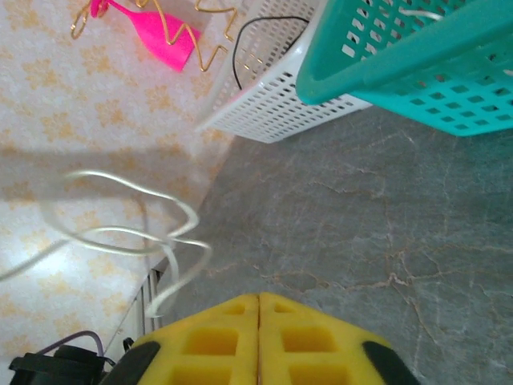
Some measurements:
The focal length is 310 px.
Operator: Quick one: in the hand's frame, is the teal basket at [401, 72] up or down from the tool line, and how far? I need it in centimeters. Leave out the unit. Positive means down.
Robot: -6.1
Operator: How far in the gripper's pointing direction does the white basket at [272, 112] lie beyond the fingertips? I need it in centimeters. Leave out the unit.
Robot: 25.5
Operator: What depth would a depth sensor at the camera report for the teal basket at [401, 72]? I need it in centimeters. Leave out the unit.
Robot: 11.6
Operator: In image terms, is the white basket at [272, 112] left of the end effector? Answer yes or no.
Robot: no
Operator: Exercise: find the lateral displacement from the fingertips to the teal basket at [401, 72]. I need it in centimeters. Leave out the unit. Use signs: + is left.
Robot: -5.3
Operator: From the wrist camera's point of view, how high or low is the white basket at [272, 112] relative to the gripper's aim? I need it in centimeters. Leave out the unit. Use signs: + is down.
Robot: -0.3
